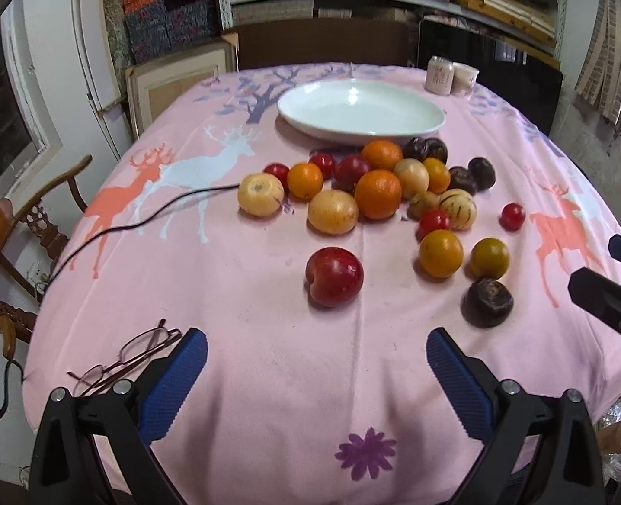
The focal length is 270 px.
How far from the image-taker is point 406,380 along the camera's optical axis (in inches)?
5.89

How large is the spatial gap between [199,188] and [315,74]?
48.7cm

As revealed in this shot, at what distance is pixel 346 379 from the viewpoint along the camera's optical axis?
0.15 meters

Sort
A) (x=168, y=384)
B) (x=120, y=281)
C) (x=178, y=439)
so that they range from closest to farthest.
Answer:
(x=168, y=384) → (x=178, y=439) → (x=120, y=281)

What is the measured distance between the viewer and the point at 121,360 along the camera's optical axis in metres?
0.16

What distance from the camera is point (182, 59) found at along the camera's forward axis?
0.95 meters

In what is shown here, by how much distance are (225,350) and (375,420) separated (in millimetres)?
109

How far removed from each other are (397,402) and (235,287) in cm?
14.4

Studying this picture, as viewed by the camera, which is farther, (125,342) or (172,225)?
(172,225)

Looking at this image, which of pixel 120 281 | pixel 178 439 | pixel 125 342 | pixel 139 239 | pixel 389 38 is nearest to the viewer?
pixel 178 439

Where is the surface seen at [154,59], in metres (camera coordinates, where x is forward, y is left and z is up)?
(0.924, 0.811, 0.997)

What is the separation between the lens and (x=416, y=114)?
14.85 inches

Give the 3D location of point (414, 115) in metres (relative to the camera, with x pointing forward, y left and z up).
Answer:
(0.376, -0.171, 0.228)

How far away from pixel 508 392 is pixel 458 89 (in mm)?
685

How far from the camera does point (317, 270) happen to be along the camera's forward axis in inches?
6.81

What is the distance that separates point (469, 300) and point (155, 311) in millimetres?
250

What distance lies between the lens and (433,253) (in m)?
0.18

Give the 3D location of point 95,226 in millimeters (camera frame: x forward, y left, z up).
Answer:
(246, 263, 33)

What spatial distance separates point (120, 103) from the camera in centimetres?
102.6

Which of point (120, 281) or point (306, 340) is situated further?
point (120, 281)

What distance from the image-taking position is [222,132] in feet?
1.21

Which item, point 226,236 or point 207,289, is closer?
point 207,289

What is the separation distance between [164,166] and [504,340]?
42.5 centimetres
